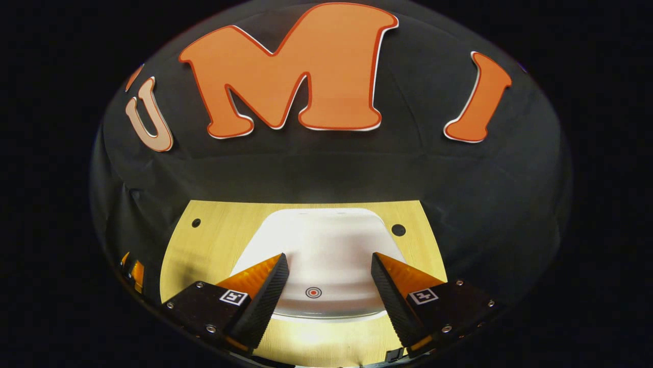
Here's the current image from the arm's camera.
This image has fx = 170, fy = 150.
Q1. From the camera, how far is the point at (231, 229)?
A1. 49.7 cm

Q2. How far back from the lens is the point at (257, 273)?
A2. 10.2 cm

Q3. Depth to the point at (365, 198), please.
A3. 52.4 cm

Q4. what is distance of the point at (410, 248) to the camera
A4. 46.8 cm

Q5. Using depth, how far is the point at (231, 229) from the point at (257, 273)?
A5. 50.0 cm

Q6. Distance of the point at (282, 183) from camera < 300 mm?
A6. no

